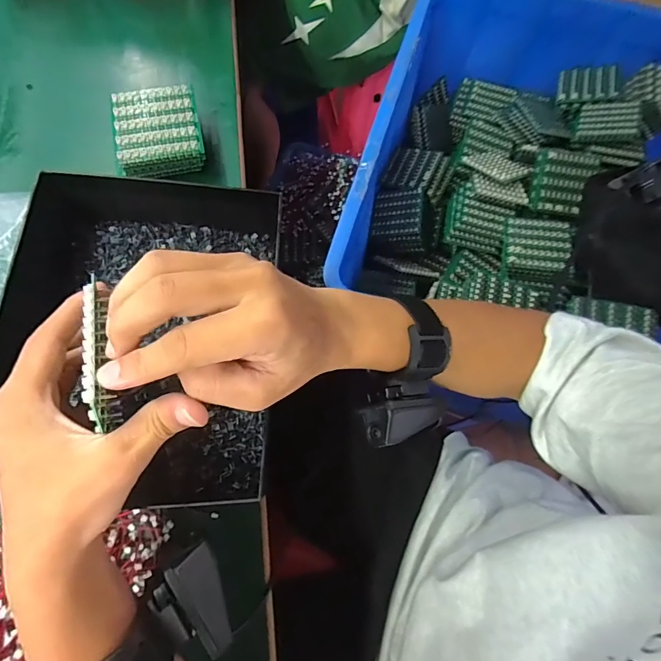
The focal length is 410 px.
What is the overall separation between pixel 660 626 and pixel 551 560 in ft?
0.265

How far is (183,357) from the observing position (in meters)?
0.180

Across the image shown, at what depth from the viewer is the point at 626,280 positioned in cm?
50.2

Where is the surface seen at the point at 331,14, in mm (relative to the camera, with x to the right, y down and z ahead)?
(2, -616, 795)

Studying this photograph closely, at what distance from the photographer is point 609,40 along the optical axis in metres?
0.652

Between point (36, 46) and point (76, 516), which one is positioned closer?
point (76, 516)

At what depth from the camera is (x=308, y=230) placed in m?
0.762

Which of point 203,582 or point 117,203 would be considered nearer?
point 203,582

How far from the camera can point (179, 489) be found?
0.300 meters

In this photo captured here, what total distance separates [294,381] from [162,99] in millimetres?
356

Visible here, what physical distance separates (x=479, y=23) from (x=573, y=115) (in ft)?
0.785

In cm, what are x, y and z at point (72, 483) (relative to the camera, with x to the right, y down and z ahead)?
(-12.0, 7.1, 19.1)

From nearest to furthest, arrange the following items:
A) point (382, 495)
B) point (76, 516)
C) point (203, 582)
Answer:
point (76, 516) → point (203, 582) → point (382, 495)

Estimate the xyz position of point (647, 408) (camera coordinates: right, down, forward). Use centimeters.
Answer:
(18.6, 4.6, 24.0)

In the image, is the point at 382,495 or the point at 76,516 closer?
the point at 76,516

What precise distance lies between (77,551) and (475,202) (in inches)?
23.91

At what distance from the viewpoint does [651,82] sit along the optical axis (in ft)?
2.116

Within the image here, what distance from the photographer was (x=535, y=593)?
0.290 meters

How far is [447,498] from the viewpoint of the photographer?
0.451 m

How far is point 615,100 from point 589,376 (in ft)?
1.979

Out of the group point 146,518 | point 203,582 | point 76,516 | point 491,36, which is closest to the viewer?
point 76,516

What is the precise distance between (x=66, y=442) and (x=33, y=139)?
411 mm

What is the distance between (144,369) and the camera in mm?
186
